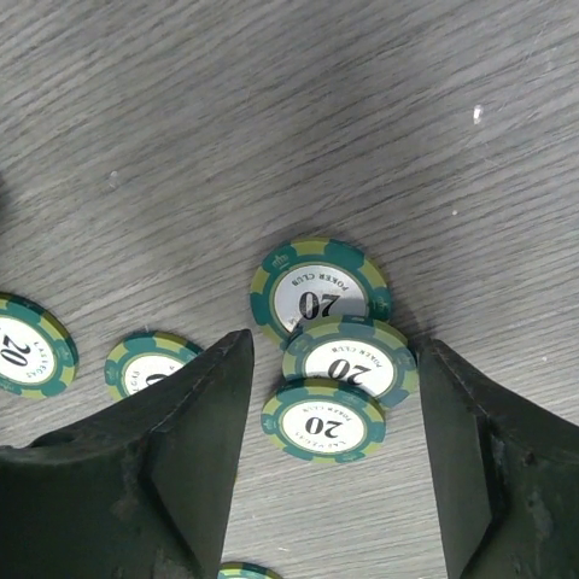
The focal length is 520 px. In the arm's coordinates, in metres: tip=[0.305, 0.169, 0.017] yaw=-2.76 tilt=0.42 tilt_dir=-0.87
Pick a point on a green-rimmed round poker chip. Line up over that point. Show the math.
Green-rimmed round poker chip: pixel (349, 349)
Spot straight below the gripper: (332, 349)
Gap right in the image ≈ 0.004 m
Gap up in the image ≈ 0.000 m
Image right, in the arm's axes = (cos(yaw), sin(yaw)) = (cos(-2.76), sin(-2.76)) = (-0.928, -0.372)
Image up, in the arm's axes = (-sin(yaw), cos(yaw)) = (0.372, -0.928)
Move = gap right × image right + gap up × image up = 0.004 × (-0.928, -0.372) + 0.000 × (0.372, -0.928) = (-0.004, -0.001) m
Goal = tip + move = (0.305, 0.169) + (-0.004, -0.001) = (0.301, 0.168) m
Distance to move = √((-0.004)² + (-0.001)²) = 0.004 m
Lined up to begin with (within 0.02 m)? 0.004 < 0.02, so yes
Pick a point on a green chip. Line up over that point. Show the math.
Green chip: pixel (150, 355)
Spot straight below the gripper: (332, 349)
Gap right in the image ≈ -0.058 m
Gap up in the image ≈ -0.009 m
Image right, in the arm's axes = (cos(yaw), sin(yaw)) = (cos(-2.76), sin(-2.76)) = (-0.928, -0.372)
Image up, in the arm's axes = (-sin(yaw), cos(yaw)) = (0.372, -0.928)
Move = gap right × image right + gap up × image up = -0.058 × (-0.928, -0.372) + (-0.009) × (0.372, -0.928) = (0.050, 0.030) m
Goal = tip + move = (0.305, 0.169) + (0.050, 0.030) = (0.355, 0.199) m
Distance to move = √(0.050² + 0.030²) = 0.058 m
Lined up to begin with (within 0.02 m)? 0.058 ≥ 0.02, so no
